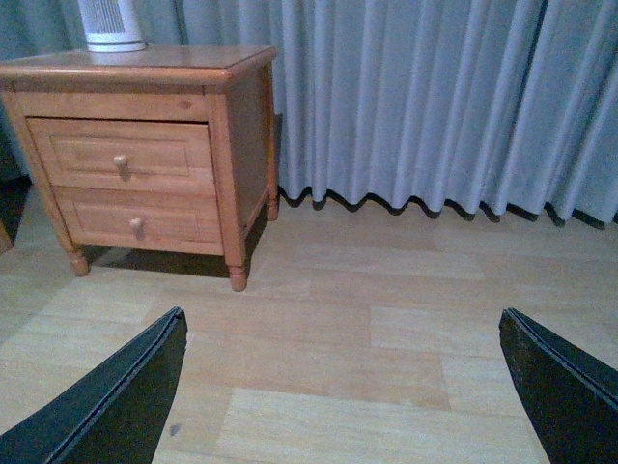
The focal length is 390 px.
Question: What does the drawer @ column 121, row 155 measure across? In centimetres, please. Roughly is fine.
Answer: 14 centimeters.

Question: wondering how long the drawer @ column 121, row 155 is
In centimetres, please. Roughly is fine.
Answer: 36 centimeters.

